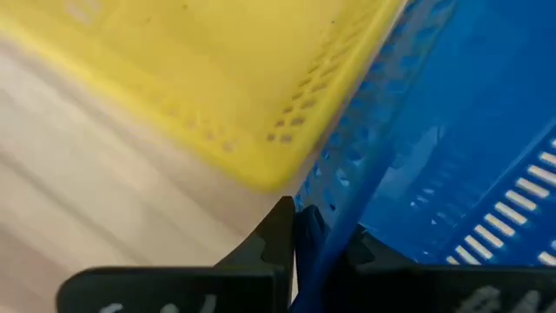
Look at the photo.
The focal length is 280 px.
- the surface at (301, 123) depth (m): 0.133
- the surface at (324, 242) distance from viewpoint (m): 0.074
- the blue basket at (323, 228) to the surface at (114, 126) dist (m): 0.105
